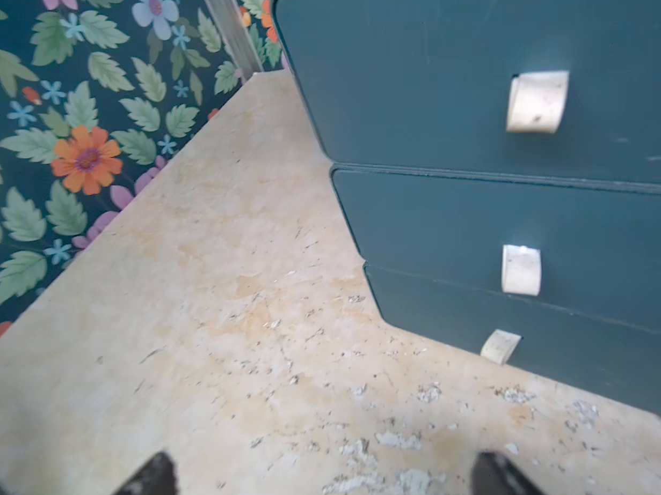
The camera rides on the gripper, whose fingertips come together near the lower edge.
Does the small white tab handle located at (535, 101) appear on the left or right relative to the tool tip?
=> Right
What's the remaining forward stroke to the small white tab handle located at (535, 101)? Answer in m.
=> 0.052 metres
